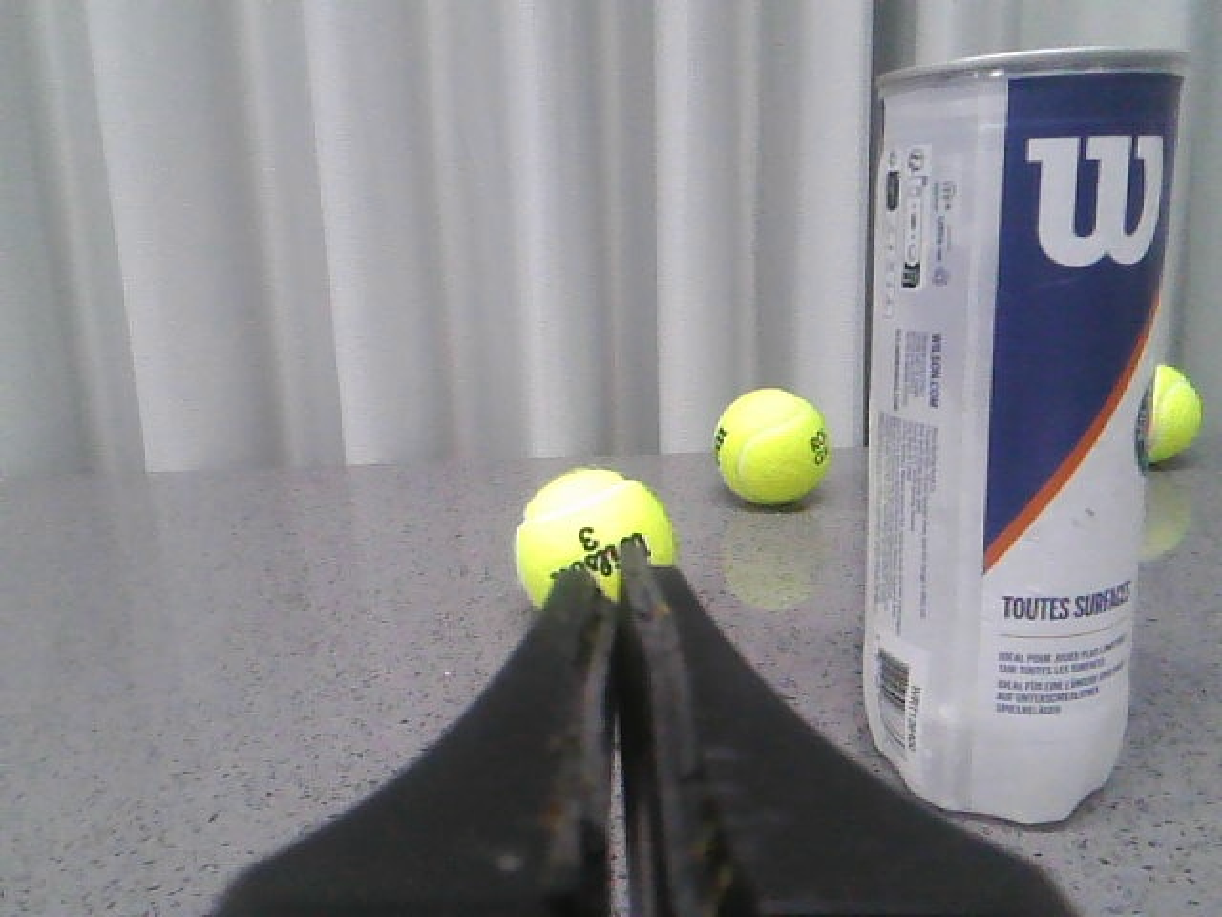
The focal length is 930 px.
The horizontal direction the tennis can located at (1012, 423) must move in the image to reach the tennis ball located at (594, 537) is left.
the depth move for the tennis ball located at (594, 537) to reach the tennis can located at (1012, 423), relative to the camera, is closer
